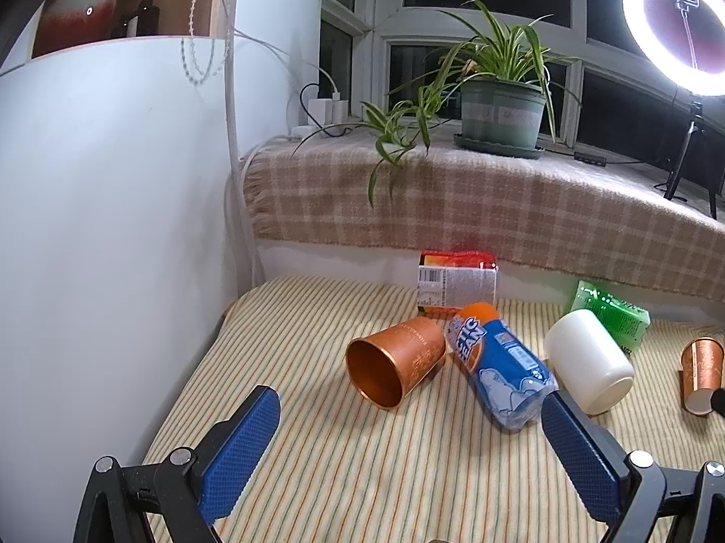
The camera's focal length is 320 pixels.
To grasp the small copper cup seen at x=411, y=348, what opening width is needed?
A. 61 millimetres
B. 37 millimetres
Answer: A
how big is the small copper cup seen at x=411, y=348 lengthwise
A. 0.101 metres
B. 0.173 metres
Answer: A
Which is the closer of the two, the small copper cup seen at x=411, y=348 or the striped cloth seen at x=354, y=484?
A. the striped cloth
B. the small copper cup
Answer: A
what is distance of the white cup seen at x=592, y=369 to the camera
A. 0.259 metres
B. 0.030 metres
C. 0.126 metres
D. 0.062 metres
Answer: A
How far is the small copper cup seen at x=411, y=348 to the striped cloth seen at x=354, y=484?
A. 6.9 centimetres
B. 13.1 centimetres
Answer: B
